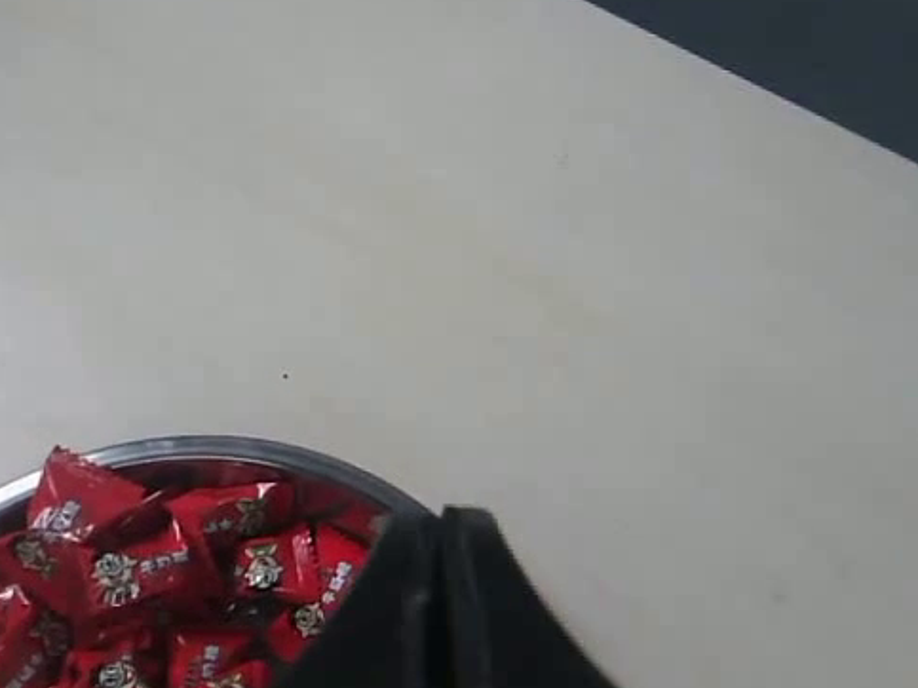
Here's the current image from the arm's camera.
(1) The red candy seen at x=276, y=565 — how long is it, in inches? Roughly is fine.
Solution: 1 inch
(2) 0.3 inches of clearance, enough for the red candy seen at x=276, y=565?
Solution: no
